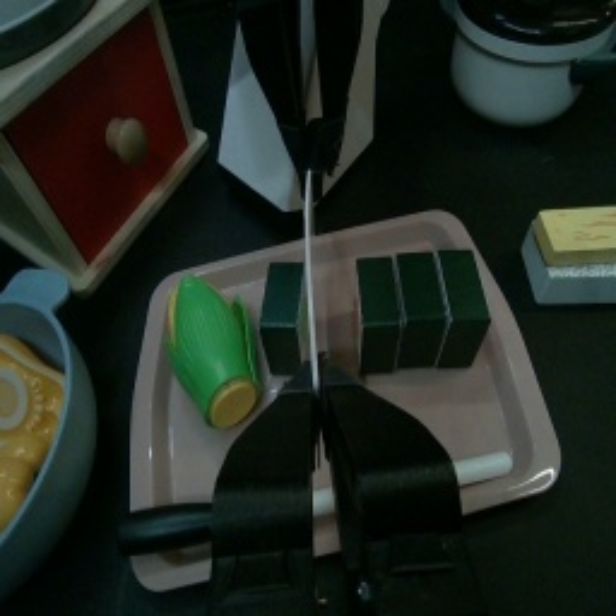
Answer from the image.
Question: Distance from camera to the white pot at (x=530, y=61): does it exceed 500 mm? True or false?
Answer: false

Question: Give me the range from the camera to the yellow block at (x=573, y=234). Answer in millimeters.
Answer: Close to 222 mm.

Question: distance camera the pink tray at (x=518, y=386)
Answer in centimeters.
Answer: Roughly 20.7 cm.

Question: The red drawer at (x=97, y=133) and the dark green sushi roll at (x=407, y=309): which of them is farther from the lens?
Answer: the red drawer

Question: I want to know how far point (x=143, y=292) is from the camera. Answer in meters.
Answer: 0.280 m, roughly.

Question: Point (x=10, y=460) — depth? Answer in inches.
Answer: 7.5 in, roughly.

